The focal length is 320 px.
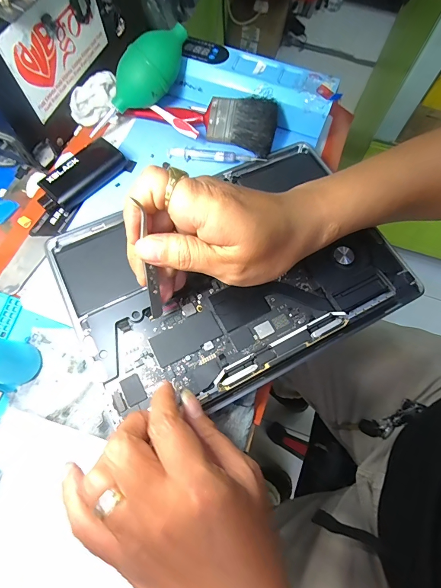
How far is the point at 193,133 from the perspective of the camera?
347 mm

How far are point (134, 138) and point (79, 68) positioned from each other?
0.278 ft

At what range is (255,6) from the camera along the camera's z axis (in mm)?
1408

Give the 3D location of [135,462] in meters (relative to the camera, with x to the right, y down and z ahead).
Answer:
(-0.046, 0.092, 0.175)

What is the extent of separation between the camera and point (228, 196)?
0.191m

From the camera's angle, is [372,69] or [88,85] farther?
[372,69]

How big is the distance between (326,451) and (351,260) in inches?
16.29

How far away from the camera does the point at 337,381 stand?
0.536m

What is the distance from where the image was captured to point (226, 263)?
203 mm

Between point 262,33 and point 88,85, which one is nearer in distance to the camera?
point 88,85

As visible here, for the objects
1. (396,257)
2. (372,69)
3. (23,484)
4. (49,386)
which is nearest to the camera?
(23,484)

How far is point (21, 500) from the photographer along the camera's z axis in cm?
23.9

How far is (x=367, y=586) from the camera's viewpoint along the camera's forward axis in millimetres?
391

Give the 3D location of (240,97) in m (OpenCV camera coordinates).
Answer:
(0.022, -0.222, 0.363)

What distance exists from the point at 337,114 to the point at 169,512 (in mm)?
458

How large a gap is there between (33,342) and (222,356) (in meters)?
0.168

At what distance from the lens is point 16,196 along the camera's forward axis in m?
0.348

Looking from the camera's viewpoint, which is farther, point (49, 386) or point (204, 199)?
point (49, 386)

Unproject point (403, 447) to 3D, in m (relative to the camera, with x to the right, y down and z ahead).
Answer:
(0.240, 0.202, 0.423)

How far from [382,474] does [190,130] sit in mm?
496

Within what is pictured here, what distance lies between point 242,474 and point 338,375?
38.1cm

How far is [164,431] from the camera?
18.6cm

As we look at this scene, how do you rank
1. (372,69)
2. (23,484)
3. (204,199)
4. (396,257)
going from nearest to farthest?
(204,199), (23,484), (396,257), (372,69)
